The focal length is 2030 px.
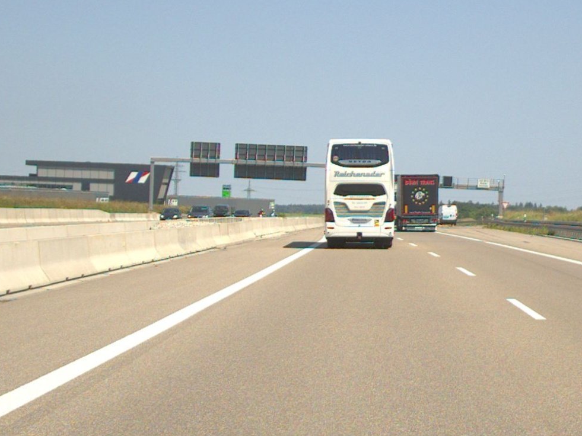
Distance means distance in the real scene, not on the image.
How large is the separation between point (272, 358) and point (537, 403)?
4.61m

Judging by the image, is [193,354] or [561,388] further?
[193,354]

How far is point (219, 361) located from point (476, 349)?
3148mm

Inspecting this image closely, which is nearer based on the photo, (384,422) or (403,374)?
(384,422)

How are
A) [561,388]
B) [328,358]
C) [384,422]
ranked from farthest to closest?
[328,358], [561,388], [384,422]

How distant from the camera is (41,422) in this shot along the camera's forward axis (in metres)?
14.0

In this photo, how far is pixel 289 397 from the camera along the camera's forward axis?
15918 millimetres

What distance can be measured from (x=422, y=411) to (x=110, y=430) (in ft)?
8.30

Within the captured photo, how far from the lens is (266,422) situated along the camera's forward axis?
1402 centimetres

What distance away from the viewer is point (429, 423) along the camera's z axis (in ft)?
46.2

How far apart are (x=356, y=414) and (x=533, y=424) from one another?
1278 mm

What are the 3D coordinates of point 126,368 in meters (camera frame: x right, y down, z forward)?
(-1.49, 1.37, 18.64)

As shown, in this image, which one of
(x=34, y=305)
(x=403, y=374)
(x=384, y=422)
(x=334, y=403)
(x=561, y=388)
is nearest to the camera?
(x=384, y=422)

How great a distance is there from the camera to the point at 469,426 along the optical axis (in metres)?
13.9

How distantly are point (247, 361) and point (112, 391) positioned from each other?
10.8ft

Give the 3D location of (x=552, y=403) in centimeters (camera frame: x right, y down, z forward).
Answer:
(200, 141, 1549)

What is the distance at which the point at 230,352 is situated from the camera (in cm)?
2053

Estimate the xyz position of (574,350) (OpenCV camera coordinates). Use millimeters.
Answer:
(2982, 1386, 21271)

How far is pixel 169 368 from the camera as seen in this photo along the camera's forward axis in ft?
61.2

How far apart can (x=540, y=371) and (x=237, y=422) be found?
16.9 ft

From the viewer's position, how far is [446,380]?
17440mm

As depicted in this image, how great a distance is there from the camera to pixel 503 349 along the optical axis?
21.2 meters

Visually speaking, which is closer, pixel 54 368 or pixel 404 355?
pixel 54 368
